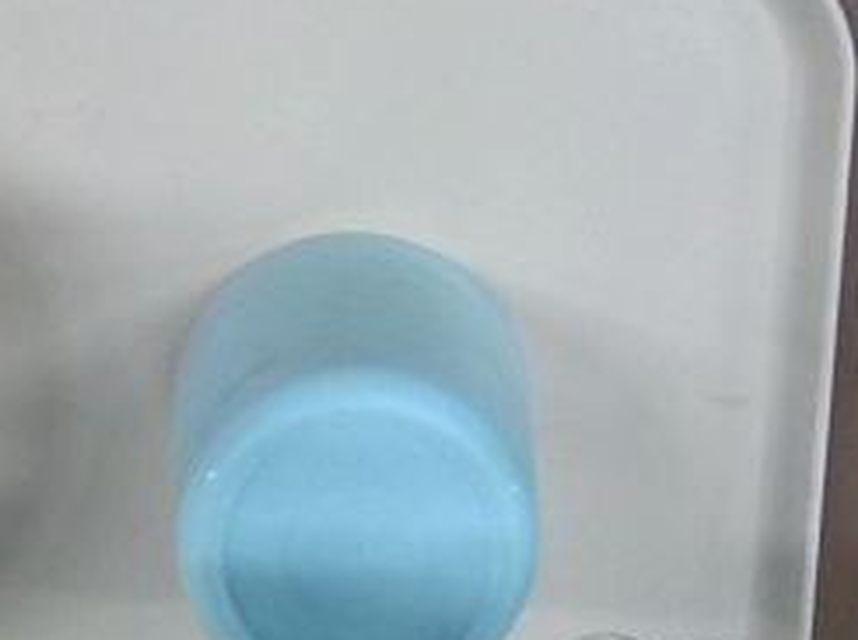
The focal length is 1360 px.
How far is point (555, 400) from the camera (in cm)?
29.2
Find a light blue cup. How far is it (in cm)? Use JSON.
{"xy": [351, 379], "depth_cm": 20.6}
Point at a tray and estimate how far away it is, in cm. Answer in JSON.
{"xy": [64, 99], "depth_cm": 28.1}
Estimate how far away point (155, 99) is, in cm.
28.2
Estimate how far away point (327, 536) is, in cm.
20.5
